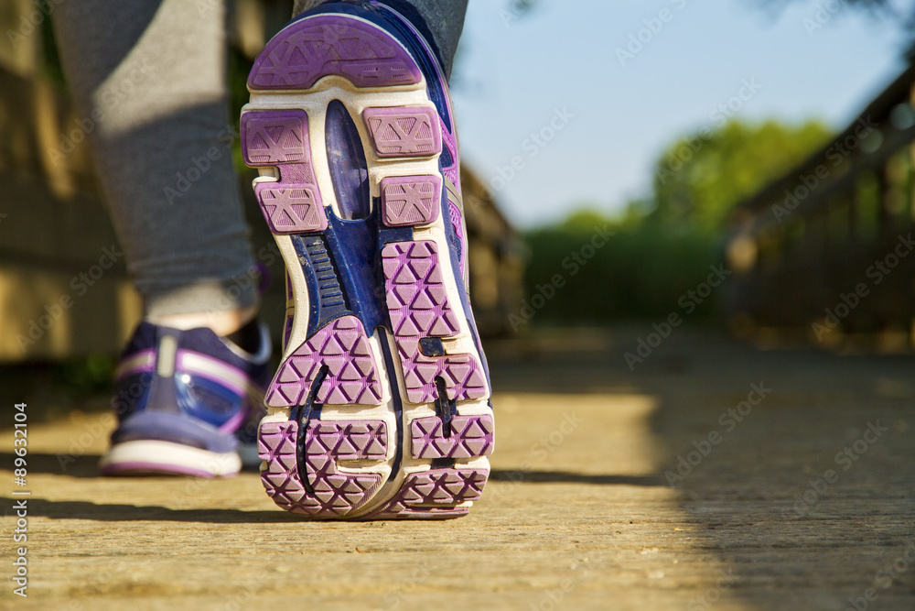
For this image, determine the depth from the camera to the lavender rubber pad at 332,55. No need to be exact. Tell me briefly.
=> I'd estimate 694 mm.
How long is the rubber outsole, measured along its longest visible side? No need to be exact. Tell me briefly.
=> I'd guess 254 mm.
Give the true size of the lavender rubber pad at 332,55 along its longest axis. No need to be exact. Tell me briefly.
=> Best guess, 76 mm.
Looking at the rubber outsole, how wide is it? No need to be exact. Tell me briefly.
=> About 87 mm.
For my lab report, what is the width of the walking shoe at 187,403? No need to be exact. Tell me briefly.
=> Best guess: 109 mm.
